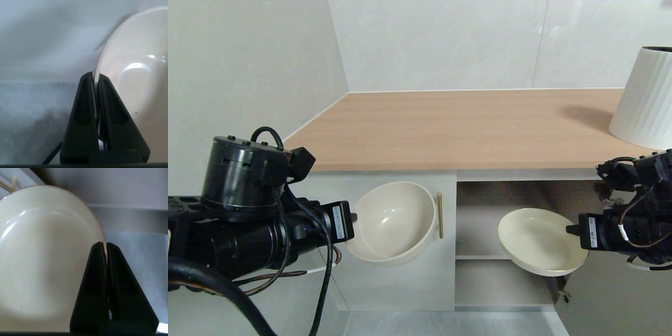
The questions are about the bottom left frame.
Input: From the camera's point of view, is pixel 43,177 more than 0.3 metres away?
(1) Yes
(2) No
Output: (1)
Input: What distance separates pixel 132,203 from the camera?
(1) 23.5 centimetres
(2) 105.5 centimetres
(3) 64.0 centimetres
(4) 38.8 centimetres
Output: (4)
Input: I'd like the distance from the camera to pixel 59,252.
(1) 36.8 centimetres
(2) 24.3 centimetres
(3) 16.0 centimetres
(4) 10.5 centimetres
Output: (3)
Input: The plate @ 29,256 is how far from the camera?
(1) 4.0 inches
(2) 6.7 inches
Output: (2)
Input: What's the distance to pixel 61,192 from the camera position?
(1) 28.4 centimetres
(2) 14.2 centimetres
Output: (2)
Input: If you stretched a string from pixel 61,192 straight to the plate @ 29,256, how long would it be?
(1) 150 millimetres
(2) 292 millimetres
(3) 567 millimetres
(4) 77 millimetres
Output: (4)
